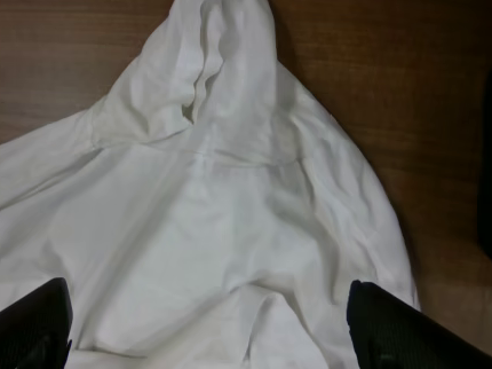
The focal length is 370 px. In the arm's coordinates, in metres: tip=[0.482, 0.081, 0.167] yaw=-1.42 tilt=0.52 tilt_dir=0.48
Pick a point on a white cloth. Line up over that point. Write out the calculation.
White cloth: pixel (191, 198)
Spot straight below the gripper: (263, 224)
Error right in the image ≈ -0.053 m
Error up in the image ≈ 0.017 m
Image right, in the arm's axes = (cos(yaw), sin(yaw)) = (cos(-1.42), sin(-1.42)) = (0.150, -0.989)
Image up, in the arm's axes = (-sin(yaw), cos(yaw)) = (0.989, 0.150)
Move = error right * image right + error up * image up = -0.053 * (0.150, -0.989) + 0.017 * (0.989, 0.150) = (0.009, 0.055) m
Target = tip + move = (0.482, 0.081) + (0.009, 0.055) = (0.491, 0.136) m
Distance to move = sqrt(0.009^2 + 0.055^2) = 0.056 m
Lined up before the move (within 0.02 m)? 0.056 >= 0.02, so no
